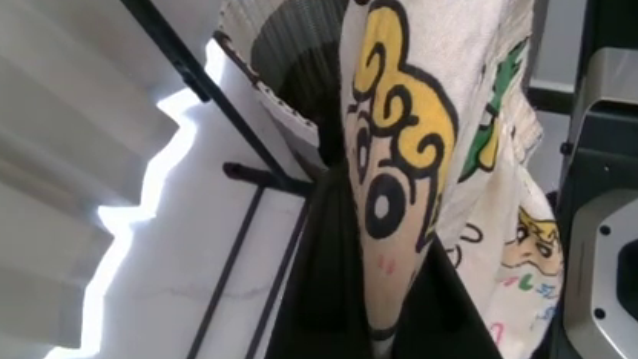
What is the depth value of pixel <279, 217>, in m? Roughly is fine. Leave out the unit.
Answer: 1.3
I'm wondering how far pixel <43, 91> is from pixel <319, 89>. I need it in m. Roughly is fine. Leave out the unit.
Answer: 0.7
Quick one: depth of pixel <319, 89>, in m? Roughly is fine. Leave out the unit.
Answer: 1.3
